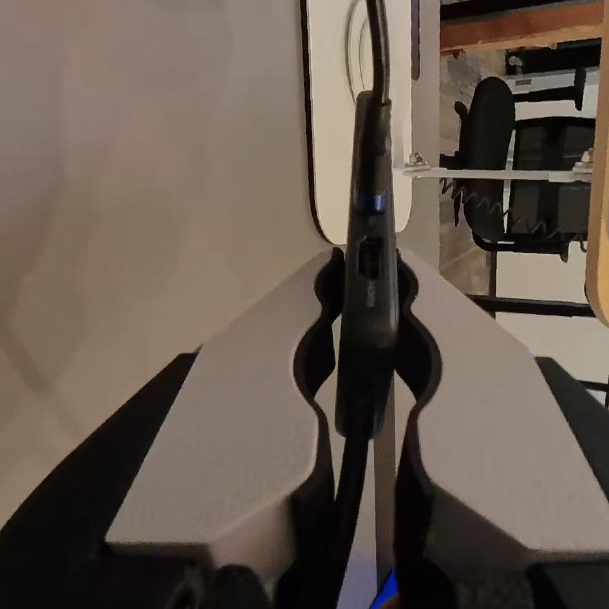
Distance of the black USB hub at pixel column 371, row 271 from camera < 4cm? Nope.
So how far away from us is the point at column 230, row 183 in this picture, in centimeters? Approximately 24cm.
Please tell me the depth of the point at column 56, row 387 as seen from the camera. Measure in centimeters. The depth is 17cm.
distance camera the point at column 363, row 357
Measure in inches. 4in from the camera.
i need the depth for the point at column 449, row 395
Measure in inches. The camera is 3in from the point at column 449, row 395.
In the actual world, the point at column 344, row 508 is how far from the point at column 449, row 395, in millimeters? Roughly 33mm.
